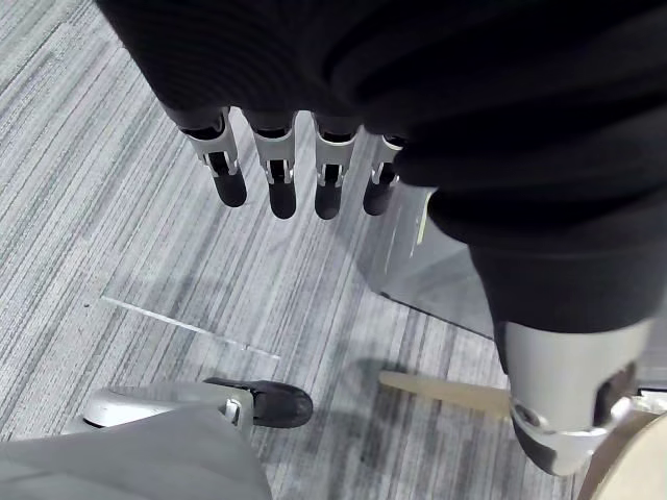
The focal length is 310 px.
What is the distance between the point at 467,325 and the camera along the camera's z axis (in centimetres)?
60.4

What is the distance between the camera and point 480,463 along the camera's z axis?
558 mm

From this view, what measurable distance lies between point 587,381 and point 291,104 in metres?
0.118

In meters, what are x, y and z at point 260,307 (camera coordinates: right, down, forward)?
(-0.139, 0.083, 0.545)

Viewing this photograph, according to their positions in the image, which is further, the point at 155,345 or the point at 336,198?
the point at 155,345

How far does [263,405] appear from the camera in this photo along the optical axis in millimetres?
483

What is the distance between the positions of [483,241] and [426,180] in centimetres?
2.3

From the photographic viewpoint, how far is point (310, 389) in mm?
528

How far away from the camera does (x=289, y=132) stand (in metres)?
0.140

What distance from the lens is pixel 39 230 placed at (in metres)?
0.503

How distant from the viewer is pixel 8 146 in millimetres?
524

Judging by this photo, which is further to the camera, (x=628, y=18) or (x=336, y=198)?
(x=336, y=198)

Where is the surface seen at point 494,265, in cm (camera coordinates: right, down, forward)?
(4.0, 0.1, 8.1)

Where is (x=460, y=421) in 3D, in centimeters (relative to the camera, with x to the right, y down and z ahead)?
(21.8, 29.2, 56.8)

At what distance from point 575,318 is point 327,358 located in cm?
49.9

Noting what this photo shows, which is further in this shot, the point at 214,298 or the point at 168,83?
the point at 214,298

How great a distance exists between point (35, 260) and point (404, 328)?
2.038 feet

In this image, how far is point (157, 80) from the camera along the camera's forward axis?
0.217 feet

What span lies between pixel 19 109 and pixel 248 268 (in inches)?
19.24

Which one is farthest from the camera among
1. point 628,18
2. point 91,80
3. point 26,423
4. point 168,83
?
point 91,80

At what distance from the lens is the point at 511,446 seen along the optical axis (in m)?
0.577

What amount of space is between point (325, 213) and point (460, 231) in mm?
108

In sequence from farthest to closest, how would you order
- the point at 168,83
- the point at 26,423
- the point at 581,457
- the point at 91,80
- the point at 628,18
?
the point at 91,80 > the point at 26,423 > the point at 581,457 > the point at 168,83 > the point at 628,18
